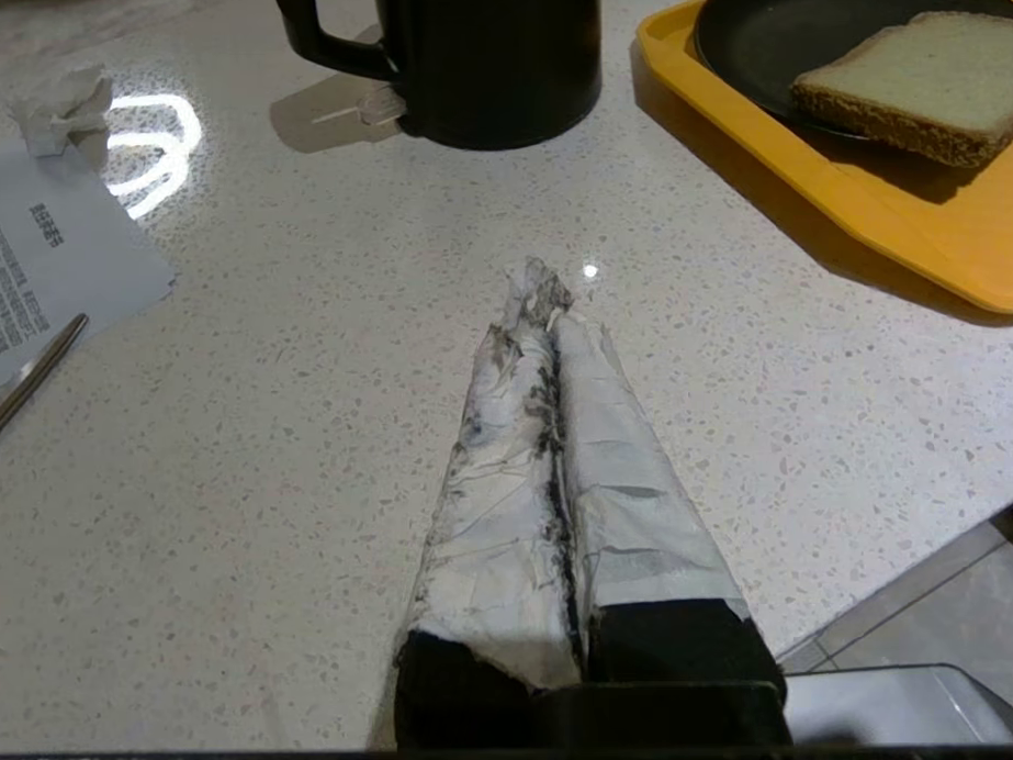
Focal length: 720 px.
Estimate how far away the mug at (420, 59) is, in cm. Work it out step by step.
Real span ≈ 17.5 cm
Edges: (308, 59), (599, 59)
Span in pixels = 599 - 308 = 291 px
Depth = focal length * real span / span in pixels = 720 * 17.5 / 291 = 43.3 cm
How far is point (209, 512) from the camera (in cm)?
32.6
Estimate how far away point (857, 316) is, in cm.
34.6
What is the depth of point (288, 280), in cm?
40.8
